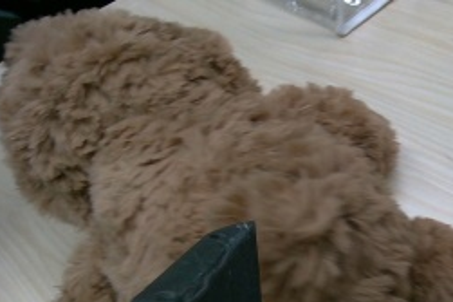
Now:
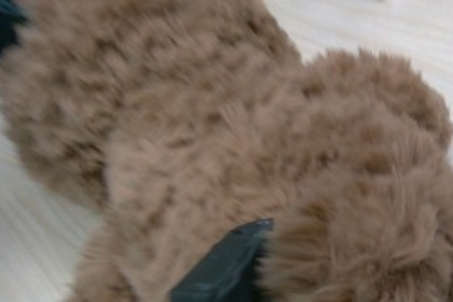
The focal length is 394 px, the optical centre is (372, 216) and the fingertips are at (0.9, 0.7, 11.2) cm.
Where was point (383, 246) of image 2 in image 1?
[288, 224]
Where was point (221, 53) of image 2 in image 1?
[186, 90]
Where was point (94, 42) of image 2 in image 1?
[81, 85]
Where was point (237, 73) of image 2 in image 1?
[199, 106]
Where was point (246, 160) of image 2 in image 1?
[200, 172]
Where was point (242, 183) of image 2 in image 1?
[198, 191]
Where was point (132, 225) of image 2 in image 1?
[110, 229]
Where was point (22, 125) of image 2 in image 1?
[21, 155]
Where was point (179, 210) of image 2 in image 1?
[148, 214]
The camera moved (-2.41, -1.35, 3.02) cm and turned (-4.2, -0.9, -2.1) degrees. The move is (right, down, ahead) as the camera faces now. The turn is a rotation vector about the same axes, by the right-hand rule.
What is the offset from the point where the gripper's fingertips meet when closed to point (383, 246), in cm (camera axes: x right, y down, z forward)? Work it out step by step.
Same point in image 1: (288, 224)
Lens distortion: small
Corrected for the turn = (288, 224) rotated by (4.2, 0.9, 2.1) degrees = (295, 192)
Parallax in x = 295 - 383 = -88 px
Pixels from centre = 295 - 372 = -77 px
Depth = (focal length * move right - pixels from centre * move ahead) / parallax = (394 * (-2.41) - (-77) * 3.02) / (-88) = (-949.54 - (-232.54)) / (-88) = -717 / (-88) = 8.1 cm
Right of the camera = (x - centre x) * depth / focal length = (383 - 372) * 8.1 / 394 = 0.2 cm
Down from the camera = (y - centre y) * depth / focal length = (246 - 216) * 8.1 / 394 = 0.6 cm
From the fingertips = (right, down, depth) - fingertips = (0.2, 0.6, 8.1) - (0.9, 0.7, 11.2) = (-0.7, -0.1, -3.1) cm
Would the fingertips close on that exact spot? maybe
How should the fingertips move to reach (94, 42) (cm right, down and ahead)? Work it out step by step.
Same point in image 1: (81, 85)
Lens distortion: small
Corrected for the turn = (81, 85) rotated by (4.2, 0.9, 2.1) degrees = (88, 43)
Parallax in x = 88 - 94 = -6 px, too small to triangulate
Depth by eye ≈ 17.0 cm
Right of the camera = (x - centre x) * depth / focal length = (94 - 372) * 17.0 / 394 = -12.0 cm
Down from the camera = (y - centre y) * depth / focal length = (42 - 216) * 17.0 / 394 = -7.5 cm
From the fingertips = (right, down, depth) - fingertips = (-12.0, -7.5, 17.0) - (0.9, 0.7, 11.2) = (-12.9, -8.2, 5.8) cm
Would the fingertips close on that exact spot? no
